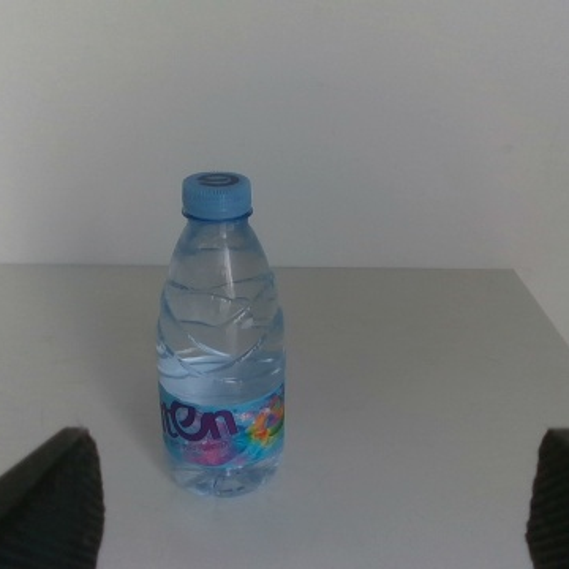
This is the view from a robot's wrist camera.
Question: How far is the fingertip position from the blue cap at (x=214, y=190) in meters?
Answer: The gap between the jaw tips and the blue cap at (x=214, y=190) is about 0.218 metres.

